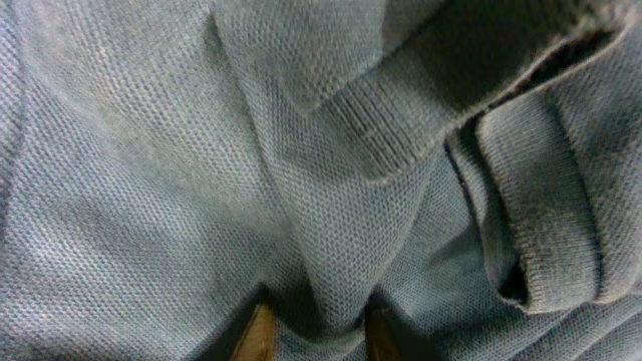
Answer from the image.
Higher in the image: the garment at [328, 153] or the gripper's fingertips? In the image, the garment at [328, 153] appears higher than the gripper's fingertips.
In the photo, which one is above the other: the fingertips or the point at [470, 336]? In the photo, the fingertips are above the point at [470, 336].
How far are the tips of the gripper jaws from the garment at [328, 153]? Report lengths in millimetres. The garment at [328, 153] is 46 mm away.
